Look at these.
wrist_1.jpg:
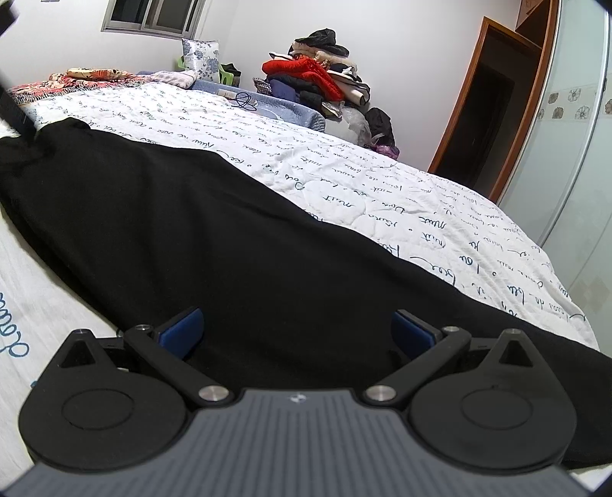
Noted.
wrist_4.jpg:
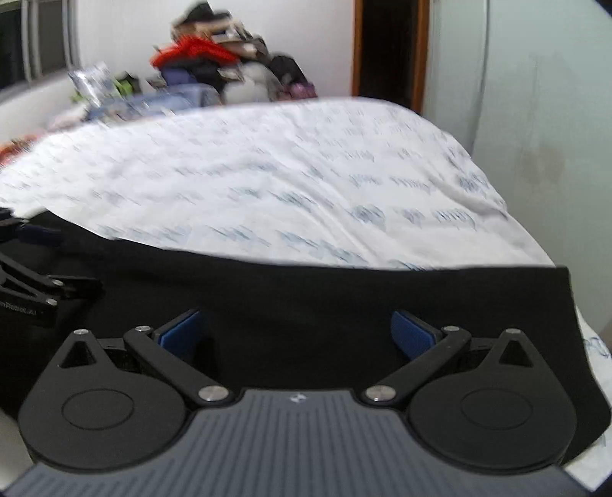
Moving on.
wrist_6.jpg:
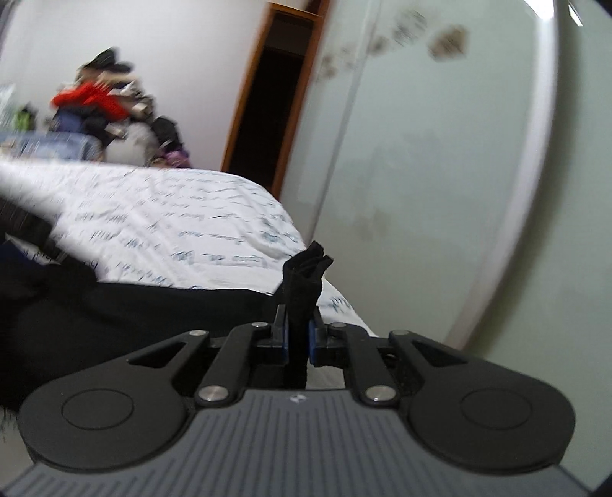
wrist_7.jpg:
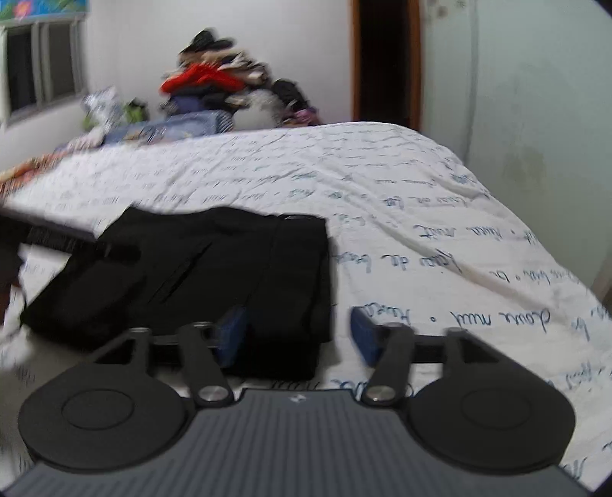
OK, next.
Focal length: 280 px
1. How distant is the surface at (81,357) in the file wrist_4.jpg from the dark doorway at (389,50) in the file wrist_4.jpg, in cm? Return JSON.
{"answer_cm": 377.0}
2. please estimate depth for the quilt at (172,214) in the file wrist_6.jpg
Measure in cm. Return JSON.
{"answer_cm": 41.3}
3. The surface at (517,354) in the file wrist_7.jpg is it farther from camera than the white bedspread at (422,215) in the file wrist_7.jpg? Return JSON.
{"answer": false}
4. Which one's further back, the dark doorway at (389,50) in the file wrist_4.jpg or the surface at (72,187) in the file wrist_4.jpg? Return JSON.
{"answer": "dark doorway at (389,50) in the file wrist_4.jpg"}
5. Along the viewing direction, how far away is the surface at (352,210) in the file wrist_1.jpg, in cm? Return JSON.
{"answer_cm": 33.1}
